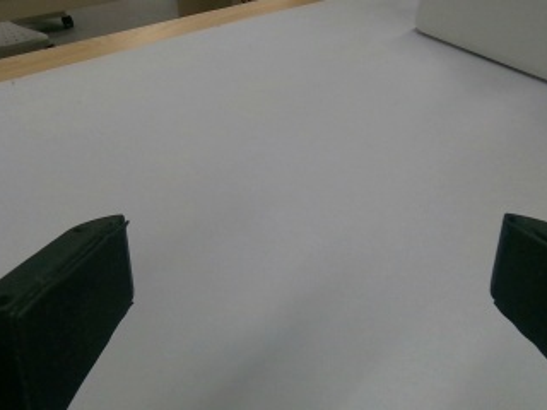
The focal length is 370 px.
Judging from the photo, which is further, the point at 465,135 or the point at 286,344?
the point at 465,135

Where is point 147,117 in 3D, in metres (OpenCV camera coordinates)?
(-0.096, -0.067, 0.281)

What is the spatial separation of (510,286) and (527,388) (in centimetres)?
10.3

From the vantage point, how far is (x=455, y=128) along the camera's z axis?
0.288 metres

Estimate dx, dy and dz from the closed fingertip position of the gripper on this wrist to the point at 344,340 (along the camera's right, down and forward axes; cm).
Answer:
(2.2, 5.3, 5.1)

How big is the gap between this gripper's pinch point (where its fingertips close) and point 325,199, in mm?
117

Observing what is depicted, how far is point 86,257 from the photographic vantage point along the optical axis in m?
0.072

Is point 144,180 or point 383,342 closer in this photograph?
point 383,342

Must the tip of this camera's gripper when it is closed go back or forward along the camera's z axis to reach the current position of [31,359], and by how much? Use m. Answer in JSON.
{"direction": "back", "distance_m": 0.056}

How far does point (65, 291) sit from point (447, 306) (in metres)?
0.169

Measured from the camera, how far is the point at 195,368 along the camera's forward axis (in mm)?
154

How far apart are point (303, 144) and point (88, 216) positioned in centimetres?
14.7

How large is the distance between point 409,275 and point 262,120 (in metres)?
0.159

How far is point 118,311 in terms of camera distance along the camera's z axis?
0.274 feet

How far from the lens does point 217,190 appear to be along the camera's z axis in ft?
0.751

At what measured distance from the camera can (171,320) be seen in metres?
0.168

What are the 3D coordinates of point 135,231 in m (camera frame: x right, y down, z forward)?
(-0.076, 0.015, 0.203)

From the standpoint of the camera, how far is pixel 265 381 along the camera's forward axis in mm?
151

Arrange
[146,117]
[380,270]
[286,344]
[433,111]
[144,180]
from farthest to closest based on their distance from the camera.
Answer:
[433,111] > [146,117] > [144,180] > [380,270] > [286,344]

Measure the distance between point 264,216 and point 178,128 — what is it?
0.105 meters

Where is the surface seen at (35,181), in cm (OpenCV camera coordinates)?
(-14.7, -1.4, 22.7)

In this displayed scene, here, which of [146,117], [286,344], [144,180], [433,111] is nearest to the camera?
[286,344]

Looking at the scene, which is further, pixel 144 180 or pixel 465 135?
pixel 465 135

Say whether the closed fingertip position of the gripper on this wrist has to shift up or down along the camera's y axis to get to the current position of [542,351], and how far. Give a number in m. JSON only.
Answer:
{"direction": "down", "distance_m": 0.024}

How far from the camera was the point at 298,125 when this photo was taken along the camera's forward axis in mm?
282

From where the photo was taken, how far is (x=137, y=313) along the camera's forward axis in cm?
16.9

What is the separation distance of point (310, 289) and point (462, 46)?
343 millimetres
